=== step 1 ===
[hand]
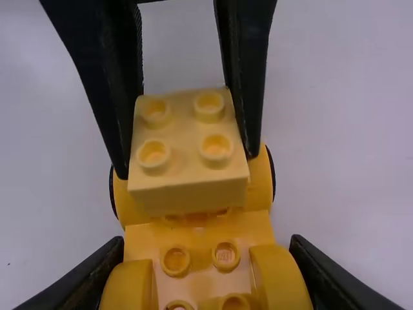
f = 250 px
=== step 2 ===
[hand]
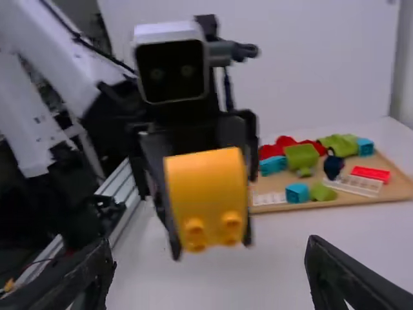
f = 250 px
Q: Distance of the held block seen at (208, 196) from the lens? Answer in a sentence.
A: It's about 102 mm away.
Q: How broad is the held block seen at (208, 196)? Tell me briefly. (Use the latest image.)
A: About 32 mm, judging by the image.
